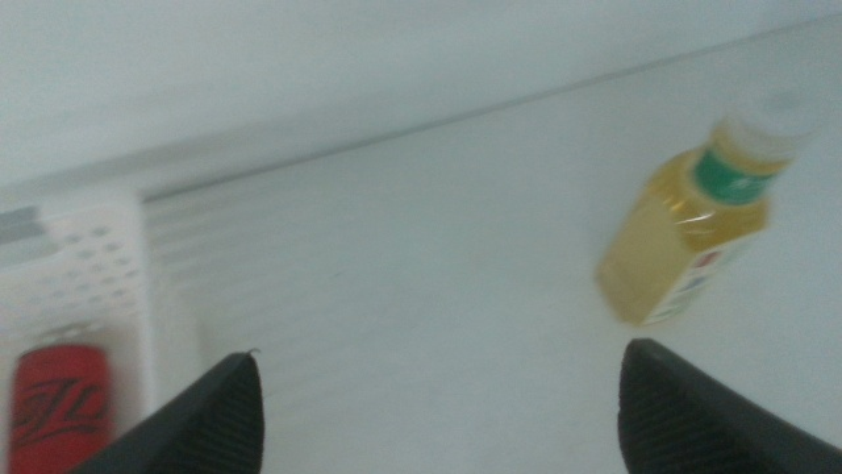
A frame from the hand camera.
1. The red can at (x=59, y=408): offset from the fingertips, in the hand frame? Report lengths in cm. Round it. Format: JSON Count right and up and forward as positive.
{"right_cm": -21, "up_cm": -14, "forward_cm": 18}
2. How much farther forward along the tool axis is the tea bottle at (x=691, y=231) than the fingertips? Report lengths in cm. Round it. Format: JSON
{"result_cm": 21}
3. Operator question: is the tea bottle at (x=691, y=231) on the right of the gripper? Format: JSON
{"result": true}
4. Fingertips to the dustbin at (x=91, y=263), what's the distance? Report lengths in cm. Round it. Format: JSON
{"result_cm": 31}
